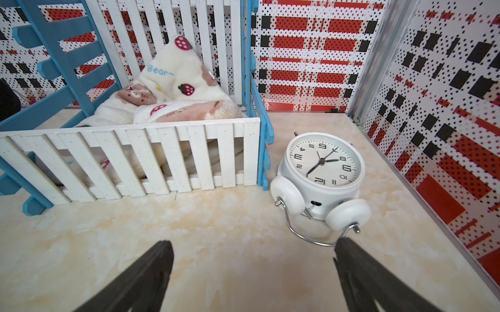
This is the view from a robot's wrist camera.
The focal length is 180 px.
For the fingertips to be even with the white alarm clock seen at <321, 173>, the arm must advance 13.1 cm.
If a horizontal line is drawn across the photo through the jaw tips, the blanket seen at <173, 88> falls above it.
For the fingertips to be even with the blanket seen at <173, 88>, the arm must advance 33.4 cm.
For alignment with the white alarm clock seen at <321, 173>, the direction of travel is right.
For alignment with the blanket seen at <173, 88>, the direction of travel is left.
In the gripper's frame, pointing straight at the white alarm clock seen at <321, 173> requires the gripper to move down.
